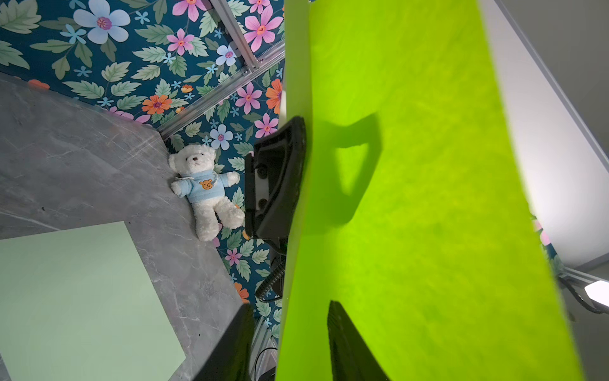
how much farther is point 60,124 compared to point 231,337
Approximately 366 millimeters.
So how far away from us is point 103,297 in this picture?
Approximately 363 millimeters.
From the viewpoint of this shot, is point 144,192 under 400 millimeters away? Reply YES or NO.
NO.
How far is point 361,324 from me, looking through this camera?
Approximately 103 millimeters.
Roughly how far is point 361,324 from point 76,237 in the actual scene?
Approximately 490 millimeters.
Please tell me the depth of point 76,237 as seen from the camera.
Approximately 369 millimeters.
